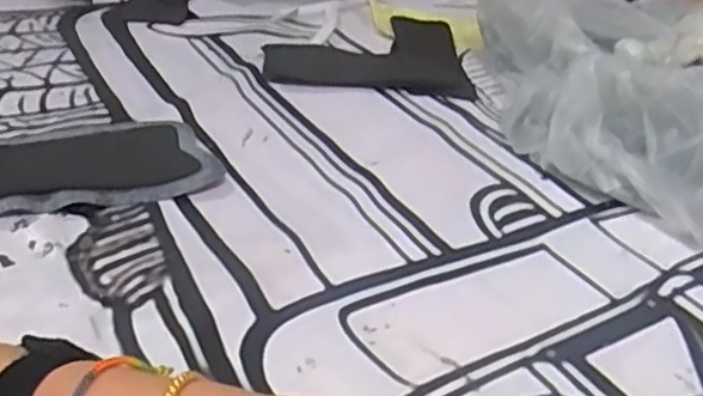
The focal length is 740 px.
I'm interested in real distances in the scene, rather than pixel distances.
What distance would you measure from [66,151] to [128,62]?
197mm

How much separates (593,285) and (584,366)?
81 mm

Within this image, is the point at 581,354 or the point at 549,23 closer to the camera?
the point at 581,354

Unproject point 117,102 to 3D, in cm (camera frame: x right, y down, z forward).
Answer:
(-20.7, -8.4, 63.1)

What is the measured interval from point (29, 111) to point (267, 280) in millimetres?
290

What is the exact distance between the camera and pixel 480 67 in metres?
0.81

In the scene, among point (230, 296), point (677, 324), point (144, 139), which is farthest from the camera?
point (144, 139)

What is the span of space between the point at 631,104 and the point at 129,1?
22.84 inches

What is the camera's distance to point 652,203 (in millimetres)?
602

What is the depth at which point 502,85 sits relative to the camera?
759 mm

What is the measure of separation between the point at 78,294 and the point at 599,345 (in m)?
0.31

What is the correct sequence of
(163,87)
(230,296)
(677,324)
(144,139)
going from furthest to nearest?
(163,87)
(144,139)
(677,324)
(230,296)

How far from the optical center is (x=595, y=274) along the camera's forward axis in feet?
1.76

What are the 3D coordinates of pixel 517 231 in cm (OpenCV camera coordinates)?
(11.9, 2.3, 56.4)

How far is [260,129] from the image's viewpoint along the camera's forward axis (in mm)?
615

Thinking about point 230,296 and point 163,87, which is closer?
point 230,296

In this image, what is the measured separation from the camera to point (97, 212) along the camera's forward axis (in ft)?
1.59

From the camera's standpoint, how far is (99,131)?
0.57m

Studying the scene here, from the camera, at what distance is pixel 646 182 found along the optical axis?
0.60 m

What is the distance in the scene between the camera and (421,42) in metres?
0.84

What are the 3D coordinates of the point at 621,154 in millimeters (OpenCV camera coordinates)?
(212, -36, 615)

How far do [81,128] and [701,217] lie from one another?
476mm

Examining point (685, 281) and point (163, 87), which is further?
point (163, 87)
